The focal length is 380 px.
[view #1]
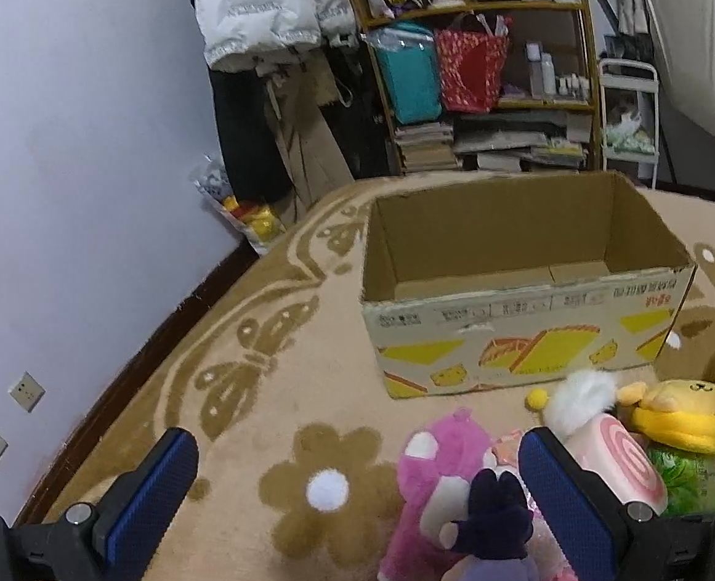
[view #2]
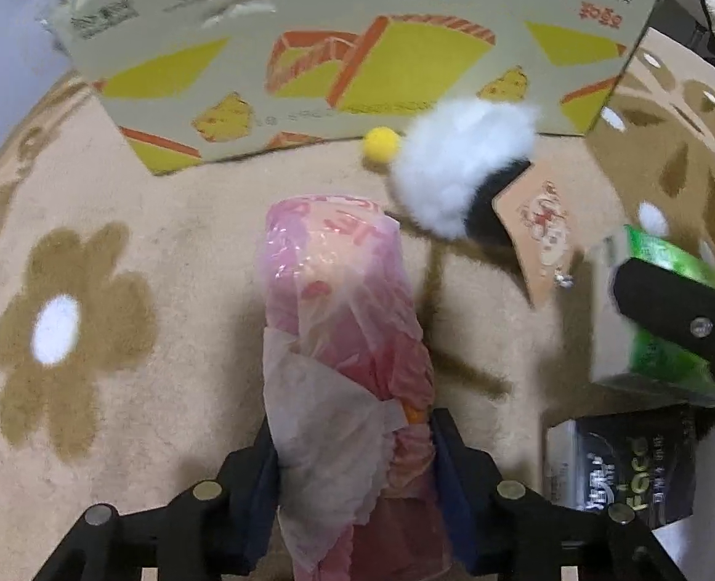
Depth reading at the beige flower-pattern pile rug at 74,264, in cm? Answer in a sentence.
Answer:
Seen from the camera, the beige flower-pattern pile rug at 74,264 lies at a depth of 15.4 cm.
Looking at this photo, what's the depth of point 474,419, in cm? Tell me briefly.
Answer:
The z-distance from the camera to point 474,419 is 12.1 cm.
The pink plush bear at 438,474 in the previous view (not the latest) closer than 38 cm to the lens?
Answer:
Yes.
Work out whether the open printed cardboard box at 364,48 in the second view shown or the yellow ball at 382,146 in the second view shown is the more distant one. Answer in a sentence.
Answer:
Depth comparison of the open printed cardboard box at 364,48 in the second view shown and the yellow ball at 382,146 in the second view shown: the farther is the yellow ball.
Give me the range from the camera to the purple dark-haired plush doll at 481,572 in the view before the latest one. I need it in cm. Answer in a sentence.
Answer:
Seen from the camera, the purple dark-haired plush doll at 481,572 in the view before the latest one lies at a depth of 13.5 cm.
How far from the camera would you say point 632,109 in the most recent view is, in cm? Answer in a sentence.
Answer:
The distance between the camera and point 632,109 in the most recent view comes out to 19.3 cm.
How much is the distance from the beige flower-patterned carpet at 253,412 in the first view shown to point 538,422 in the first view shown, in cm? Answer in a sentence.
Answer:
The beige flower-patterned carpet at 253,412 in the first view shown and point 538,422 in the first view shown are 24.5 cm apart.
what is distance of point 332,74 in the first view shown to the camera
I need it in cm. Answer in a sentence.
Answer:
The image puts point 332,74 in the first view shown at a depth of 111.0 cm.
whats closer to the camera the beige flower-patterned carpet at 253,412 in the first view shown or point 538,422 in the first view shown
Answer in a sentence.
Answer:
Between the beige flower-patterned carpet at 253,412 in the first view shown and point 538,422 in the first view shown, the one that comes first in depth is point 538,422 in the first view shown.
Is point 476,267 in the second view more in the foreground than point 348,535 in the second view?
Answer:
No.
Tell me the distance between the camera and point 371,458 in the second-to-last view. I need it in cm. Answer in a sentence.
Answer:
The depth of point 371,458 in the second-to-last view is 26.8 cm.
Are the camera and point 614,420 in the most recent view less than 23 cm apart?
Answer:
Yes.
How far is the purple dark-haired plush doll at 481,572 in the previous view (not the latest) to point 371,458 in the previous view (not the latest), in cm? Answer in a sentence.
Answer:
The segment joining the purple dark-haired plush doll at 481,572 in the previous view (not the latest) and point 371,458 in the previous view (not the latest) has a length of 14.1 cm.
